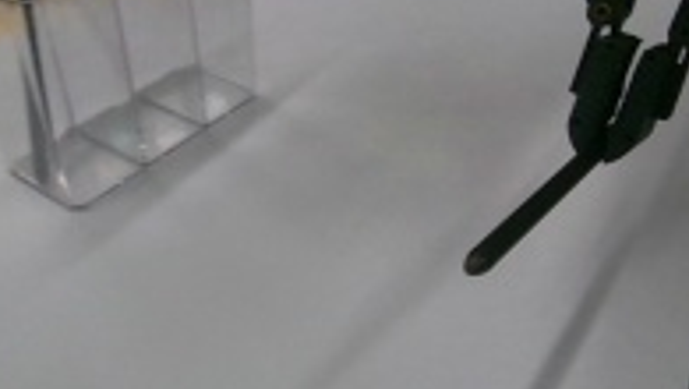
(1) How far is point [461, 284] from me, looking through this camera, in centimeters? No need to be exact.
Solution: 31 centimeters
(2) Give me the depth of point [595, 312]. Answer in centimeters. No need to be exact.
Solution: 30 centimeters
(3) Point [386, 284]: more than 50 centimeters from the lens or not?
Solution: nope
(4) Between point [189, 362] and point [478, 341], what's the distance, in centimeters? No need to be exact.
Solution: 11 centimeters
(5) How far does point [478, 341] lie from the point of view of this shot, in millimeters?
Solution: 283 millimeters
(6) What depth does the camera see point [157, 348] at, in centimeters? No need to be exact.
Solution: 28 centimeters
